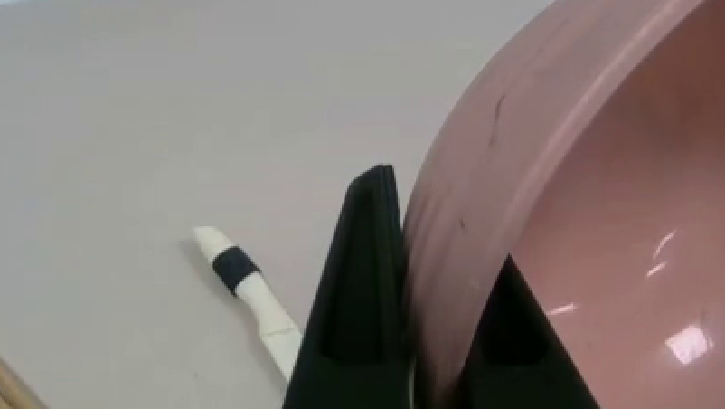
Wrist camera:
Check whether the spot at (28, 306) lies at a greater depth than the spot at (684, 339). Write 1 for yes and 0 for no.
1

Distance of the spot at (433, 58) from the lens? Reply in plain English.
The picture puts the spot at (433, 58) at a depth of 24.9 in.

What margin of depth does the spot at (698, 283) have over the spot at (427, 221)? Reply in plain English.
Seen from the camera, the spot at (698, 283) lies further off than the spot at (427, 221) by about 2.4 in.

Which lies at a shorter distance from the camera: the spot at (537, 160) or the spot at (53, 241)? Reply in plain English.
Checking the spot at (537, 160) against the spot at (53, 241), the one with less depth is the spot at (537, 160).

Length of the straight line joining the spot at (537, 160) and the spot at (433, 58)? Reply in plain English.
The Euclidean distance from the spot at (537, 160) to the spot at (433, 58) measures 23.0 in.

